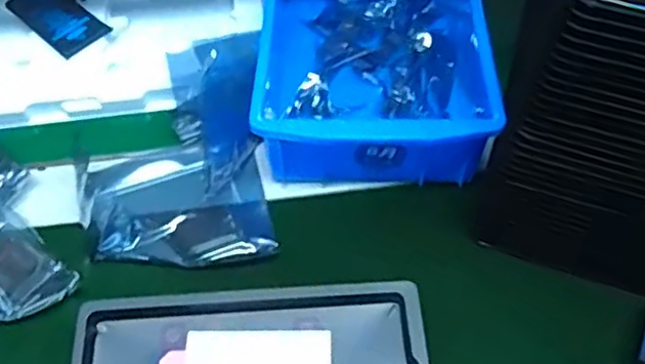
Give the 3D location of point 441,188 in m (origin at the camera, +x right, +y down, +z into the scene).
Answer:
(0.071, 0.003, 0.394)

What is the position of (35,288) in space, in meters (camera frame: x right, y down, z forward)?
(-0.153, 0.056, 0.351)

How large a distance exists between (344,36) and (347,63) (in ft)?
0.09

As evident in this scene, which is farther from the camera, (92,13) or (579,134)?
(92,13)

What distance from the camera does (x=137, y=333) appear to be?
314mm

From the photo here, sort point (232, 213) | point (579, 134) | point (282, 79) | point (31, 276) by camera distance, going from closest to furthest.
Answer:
point (579, 134) → point (31, 276) → point (232, 213) → point (282, 79)

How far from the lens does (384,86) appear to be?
0.42 metres

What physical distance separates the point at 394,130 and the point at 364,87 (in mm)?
90

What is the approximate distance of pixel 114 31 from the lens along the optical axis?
455mm

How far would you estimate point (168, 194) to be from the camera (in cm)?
38.9

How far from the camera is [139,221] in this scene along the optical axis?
376mm

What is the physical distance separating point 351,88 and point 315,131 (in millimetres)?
89

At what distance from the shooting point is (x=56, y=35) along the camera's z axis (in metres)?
0.45

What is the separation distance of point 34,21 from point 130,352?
271 mm

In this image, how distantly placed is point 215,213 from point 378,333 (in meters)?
0.12

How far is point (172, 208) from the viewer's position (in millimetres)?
384

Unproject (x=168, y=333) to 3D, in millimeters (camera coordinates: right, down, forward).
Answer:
(-73, 71, 314)

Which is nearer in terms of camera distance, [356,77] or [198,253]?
[198,253]

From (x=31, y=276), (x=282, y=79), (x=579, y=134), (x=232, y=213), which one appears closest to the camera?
(x=579, y=134)

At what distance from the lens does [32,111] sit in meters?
0.42

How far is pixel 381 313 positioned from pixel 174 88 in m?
0.20

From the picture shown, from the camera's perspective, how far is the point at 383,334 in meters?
0.32
